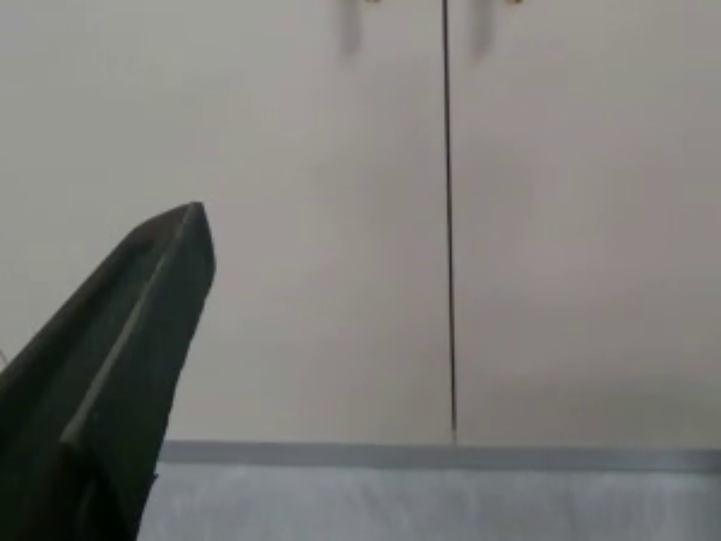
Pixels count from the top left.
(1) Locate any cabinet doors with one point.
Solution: (462, 104)
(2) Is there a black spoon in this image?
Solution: No.
